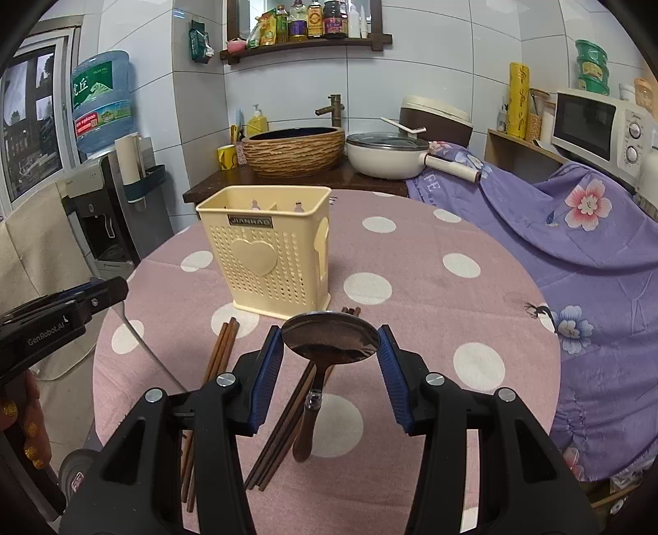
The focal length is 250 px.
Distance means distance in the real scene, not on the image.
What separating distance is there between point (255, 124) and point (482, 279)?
109.1 cm

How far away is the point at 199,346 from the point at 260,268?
0.137 m

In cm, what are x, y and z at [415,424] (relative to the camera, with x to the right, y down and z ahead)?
(2.5, 4.7, 6.0)

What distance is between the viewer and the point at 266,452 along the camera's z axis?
0.601 feet

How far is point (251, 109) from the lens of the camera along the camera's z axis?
101.6cm

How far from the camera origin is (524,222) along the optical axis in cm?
53.4

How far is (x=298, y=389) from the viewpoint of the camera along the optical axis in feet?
0.789

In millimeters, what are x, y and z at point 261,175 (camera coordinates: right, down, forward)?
(-240, -322, 851)

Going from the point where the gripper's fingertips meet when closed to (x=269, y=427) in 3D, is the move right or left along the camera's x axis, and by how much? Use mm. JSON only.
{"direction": "left", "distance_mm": 59}

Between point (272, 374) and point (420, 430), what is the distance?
59 millimetres

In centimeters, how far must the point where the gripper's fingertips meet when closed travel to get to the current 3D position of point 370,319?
19.9

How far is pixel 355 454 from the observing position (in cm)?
18.3

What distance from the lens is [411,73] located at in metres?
0.849

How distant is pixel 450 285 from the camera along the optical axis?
36.0 cm

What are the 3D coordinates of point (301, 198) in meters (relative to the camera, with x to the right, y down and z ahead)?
(-0.031, -0.078, 0.285)

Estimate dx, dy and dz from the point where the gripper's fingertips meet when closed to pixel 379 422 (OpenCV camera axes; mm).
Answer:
(48, 116, 78)

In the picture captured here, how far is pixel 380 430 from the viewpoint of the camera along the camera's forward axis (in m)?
0.201

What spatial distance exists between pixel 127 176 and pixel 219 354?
2.472 feet

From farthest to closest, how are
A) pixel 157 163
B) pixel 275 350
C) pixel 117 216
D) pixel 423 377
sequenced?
1. pixel 157 163
2. pixel 117 216
3. pixel 275 350
4. pixel 423 377

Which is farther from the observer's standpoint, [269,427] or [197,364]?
[197,364]

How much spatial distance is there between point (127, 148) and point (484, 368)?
102.0 cm

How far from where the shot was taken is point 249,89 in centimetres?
95.6

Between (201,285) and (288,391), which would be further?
(201,285)

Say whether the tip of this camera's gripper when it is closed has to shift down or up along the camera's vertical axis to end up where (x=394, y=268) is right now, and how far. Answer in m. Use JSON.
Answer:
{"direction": "up", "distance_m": 0.032}

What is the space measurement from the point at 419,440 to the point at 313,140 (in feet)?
2.582

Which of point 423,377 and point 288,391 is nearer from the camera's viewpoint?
point 423,377

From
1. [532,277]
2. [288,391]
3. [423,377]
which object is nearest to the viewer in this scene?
[423,377]
